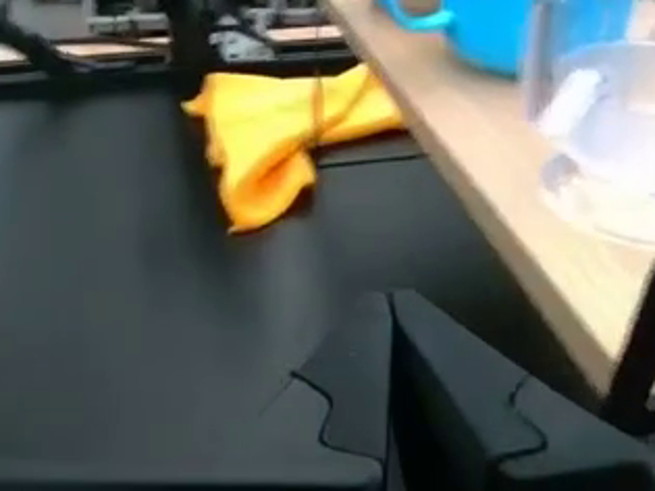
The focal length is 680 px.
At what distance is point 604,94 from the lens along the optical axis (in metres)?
0.168

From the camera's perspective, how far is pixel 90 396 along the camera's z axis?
0.348 meters

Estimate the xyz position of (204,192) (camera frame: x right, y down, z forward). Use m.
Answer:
(-0.095, -0.042, 0.520)

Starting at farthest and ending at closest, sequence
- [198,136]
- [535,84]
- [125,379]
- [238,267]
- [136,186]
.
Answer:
1. [198,136]
2. [136,186]
3. [238,267]
4. [125,379]
5. [535,84]

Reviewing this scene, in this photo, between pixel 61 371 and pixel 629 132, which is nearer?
pixel 629 132

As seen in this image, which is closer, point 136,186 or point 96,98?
point 136,186

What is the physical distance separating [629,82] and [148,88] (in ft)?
2.051

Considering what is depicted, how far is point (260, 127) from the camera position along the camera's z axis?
54.8 centimetres

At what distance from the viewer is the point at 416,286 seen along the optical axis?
1.370ft

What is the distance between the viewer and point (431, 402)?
0.076 meters

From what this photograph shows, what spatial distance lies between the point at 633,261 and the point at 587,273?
0.015 metres

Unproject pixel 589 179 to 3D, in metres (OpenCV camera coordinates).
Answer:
(0.078, -0.020, 0.199)

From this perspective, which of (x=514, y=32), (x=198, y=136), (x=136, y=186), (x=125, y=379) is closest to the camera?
(x=514, y=32)

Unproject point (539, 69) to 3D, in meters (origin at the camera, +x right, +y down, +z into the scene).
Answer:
(0.052, -0.043, 0.162)

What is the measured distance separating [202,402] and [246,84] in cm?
38.5

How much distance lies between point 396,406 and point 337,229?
15.07 inches

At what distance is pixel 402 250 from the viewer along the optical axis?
1.475 ft

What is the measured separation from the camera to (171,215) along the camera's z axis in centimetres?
49.1

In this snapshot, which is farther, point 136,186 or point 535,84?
point 136,186

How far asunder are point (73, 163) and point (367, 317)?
1.736 feet

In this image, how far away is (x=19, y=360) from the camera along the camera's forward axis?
369mm

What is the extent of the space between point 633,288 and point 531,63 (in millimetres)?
63

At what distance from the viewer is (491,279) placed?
0.422 meters
